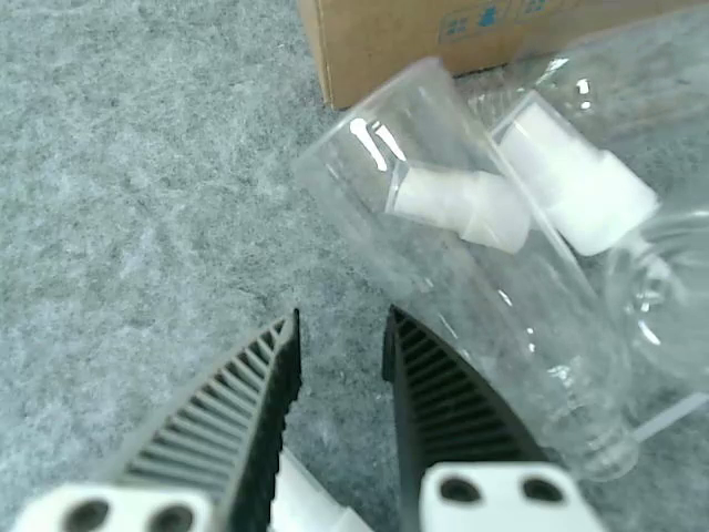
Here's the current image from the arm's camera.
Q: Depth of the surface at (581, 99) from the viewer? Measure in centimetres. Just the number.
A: 16.2
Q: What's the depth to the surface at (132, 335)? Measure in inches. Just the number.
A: 6.0
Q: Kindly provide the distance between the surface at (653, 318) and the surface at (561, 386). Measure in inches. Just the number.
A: 1.3
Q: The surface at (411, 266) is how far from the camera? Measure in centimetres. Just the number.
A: 15.1
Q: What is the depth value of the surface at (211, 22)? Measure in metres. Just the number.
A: 0.183
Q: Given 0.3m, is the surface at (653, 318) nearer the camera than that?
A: yes
